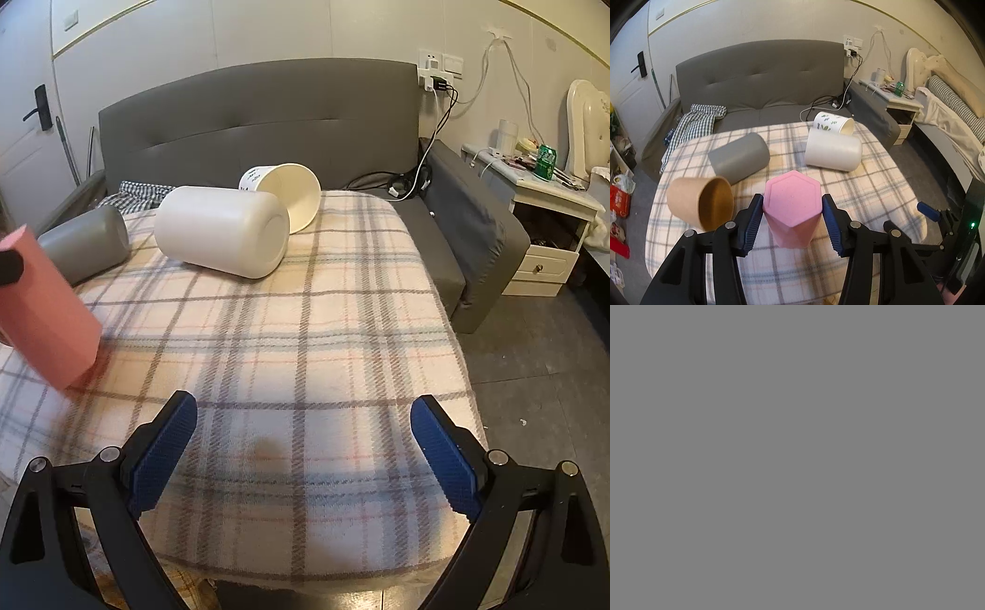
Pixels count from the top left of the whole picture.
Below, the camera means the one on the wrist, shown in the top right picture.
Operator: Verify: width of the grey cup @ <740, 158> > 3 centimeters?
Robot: Yes.
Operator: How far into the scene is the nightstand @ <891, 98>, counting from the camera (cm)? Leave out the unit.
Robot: 72
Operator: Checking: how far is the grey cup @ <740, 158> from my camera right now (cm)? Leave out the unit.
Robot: 23
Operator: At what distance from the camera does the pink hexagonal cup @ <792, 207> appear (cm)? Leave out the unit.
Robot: 10
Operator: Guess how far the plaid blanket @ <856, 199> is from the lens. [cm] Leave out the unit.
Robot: 24
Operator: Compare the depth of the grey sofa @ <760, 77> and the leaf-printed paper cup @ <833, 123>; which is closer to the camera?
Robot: leaf-printed paper cup
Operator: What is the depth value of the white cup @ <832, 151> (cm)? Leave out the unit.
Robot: 24
